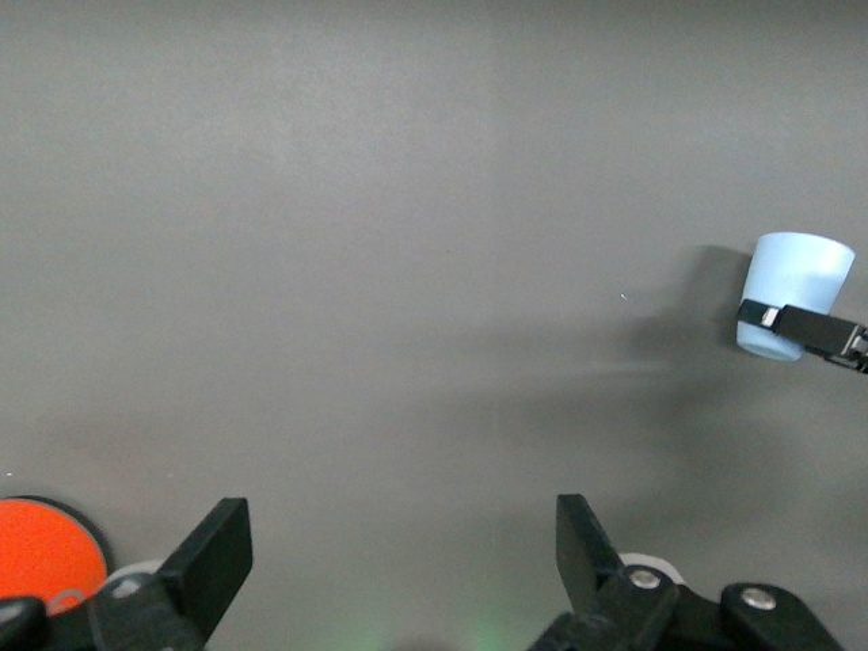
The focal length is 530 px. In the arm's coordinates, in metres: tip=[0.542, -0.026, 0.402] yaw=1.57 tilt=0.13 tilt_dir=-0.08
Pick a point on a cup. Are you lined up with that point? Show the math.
Cup: at (798, 285)
Going straight down, the gripper lands at: (431, 308)
Error right in the picture: about 0.321 m
Error up in the picture: about 0.032 m
Picture right, in the arm's axes = (cos(yaw), sin(yaw)) = (cos(1.57), sin(1.57)) = (0.001, 1.000)
Picture up, in the arm's axes = (-sin(yaw), cos(yaw)) = (-1.000, 0.001)
Move = error right * picture right + error up * picture up = 0.321 * (0.001, 1.000) + 0.032 * (-1.000, 0.001) = (-0.032, 0.321) m
Target = tip + move = (0.542, -0.026) + (-0.032, 0.321) = (0.510, 0.295) m
Length of the move = sqrt((-0.032)^2 + 0.321^2) = 0.323 m
Lined up (within 0.02 m)? 0.323 >= 0.02, so no
